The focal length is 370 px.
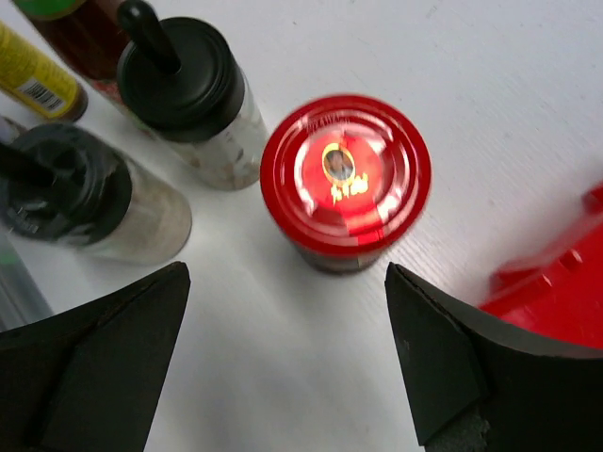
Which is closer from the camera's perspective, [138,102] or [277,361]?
[138,102]

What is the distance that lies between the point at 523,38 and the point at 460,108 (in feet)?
0.255

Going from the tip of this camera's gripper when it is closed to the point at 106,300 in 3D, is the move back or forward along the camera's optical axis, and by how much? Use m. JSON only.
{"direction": "back", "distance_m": 0.048}

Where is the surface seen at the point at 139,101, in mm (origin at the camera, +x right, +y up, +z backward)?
(-80, 64, -180)

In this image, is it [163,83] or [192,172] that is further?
[192,172]

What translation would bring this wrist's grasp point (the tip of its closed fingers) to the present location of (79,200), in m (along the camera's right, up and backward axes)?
(-0.099, 0.031, -0.023)

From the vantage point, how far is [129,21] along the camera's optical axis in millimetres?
147

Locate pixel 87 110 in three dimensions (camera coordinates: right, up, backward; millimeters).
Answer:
(-181, 102, -308)

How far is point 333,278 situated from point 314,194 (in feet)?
0.445

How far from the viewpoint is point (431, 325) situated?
9.8 cm

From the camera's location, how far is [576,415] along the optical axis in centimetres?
5.1

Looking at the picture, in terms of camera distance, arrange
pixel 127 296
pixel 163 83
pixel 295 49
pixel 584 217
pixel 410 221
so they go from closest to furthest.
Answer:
1. pixel 127 296
2. pixel 410 221
3. pixel 163 83
4. pixel 584 217
5. pixel 295 49

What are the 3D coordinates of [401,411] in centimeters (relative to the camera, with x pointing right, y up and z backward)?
(6.7, -12.0, -24.4)

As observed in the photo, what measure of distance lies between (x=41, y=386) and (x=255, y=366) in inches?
7.95

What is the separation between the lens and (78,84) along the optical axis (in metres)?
0.297

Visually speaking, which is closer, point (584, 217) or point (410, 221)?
point (410, 221)

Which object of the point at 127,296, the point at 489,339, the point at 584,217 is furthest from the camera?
the point at 584,217

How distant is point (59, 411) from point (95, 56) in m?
0.194

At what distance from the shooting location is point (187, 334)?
0.266 m

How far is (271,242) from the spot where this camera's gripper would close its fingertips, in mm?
125

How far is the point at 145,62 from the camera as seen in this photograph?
0.182 meters

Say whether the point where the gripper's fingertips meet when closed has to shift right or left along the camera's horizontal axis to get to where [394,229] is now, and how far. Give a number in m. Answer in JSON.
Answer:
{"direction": "right", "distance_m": 0.040}

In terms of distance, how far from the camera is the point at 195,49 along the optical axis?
0.600ft

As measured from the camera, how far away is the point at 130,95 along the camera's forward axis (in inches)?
7.14

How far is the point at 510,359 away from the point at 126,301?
0.092 m

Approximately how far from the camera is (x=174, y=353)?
264mm

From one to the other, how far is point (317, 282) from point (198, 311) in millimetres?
89
